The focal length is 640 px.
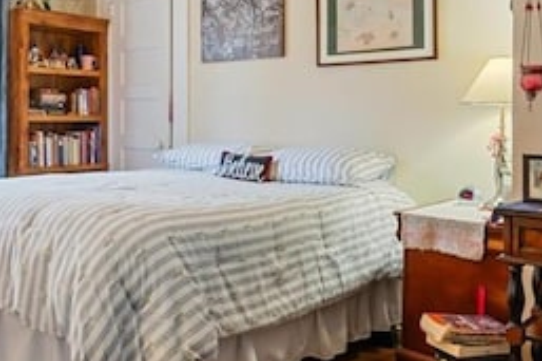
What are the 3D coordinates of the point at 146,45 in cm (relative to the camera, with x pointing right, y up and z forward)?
(-95, 103, 479)

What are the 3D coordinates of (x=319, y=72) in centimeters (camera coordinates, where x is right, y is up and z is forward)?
(26, 66, 402)

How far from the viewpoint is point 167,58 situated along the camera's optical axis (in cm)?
468

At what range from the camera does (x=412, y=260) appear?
3004 mm

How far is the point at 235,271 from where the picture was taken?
2445 mm

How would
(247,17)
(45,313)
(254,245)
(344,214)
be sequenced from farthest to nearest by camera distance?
(247,17) > (344,214) > (254,245) > (45,313)

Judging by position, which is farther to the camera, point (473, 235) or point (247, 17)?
point (247, 17)

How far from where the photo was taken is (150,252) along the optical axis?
7.11 feet

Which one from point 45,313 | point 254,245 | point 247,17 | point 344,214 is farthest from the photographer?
point 247,17

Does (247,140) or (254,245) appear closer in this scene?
(254,245)

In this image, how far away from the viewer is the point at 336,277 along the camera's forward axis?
2949 millimetres

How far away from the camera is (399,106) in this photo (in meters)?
3.76

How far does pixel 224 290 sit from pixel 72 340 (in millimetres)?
588

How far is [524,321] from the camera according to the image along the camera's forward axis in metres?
2.61

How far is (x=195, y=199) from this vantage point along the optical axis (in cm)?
277

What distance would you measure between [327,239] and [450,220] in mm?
485

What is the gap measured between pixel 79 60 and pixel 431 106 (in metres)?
2.70

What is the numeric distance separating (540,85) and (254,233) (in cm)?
113

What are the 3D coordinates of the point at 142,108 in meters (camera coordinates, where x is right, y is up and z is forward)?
(-1.00, 0.55, 4.87)

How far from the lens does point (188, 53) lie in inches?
180

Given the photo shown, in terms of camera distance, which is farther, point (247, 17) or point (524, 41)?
point (247, 17)

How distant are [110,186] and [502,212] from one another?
160 centimetres

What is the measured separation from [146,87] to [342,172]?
2.00m
